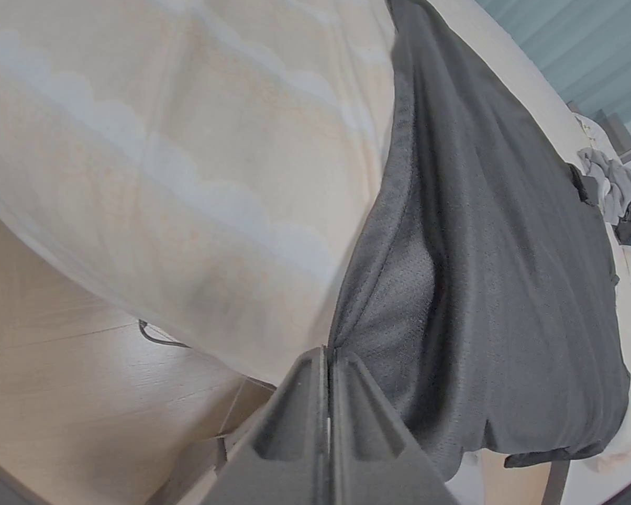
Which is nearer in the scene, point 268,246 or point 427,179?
point 268,246

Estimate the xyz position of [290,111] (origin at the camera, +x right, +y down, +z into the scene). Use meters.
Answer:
(-0.012, -0.064, 0.113)

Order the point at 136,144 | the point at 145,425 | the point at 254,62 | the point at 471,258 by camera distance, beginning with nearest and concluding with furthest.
the point at 136,144 < the point at 254,62 < the point at 471,258 < the point at 145,425

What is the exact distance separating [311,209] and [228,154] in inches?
1.57

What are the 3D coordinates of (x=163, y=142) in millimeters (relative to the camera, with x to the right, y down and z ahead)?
(-56, -39, 86)

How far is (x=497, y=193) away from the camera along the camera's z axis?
0.577 ft

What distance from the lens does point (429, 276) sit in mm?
134

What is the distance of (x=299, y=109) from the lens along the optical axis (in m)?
0.115

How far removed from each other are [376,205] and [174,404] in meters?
0.489

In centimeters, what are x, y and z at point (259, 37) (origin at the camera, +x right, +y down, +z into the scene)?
(-3.1, -11.2, 11.5)

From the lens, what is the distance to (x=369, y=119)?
0.135 metres

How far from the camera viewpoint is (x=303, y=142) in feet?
0.371

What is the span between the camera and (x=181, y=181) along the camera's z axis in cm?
8.9

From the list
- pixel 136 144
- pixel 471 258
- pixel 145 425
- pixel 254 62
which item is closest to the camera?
pixel 136 144

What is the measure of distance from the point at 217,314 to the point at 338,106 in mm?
115

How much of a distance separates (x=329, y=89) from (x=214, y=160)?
7.6cm

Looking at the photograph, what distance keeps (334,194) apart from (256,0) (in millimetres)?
137

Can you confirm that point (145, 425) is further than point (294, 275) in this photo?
Yes

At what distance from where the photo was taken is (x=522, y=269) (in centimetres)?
17.4

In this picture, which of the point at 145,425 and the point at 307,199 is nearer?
the point at 307,199

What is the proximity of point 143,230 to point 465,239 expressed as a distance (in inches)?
5.84

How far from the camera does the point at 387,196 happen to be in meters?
0.126

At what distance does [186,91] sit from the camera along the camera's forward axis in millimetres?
92
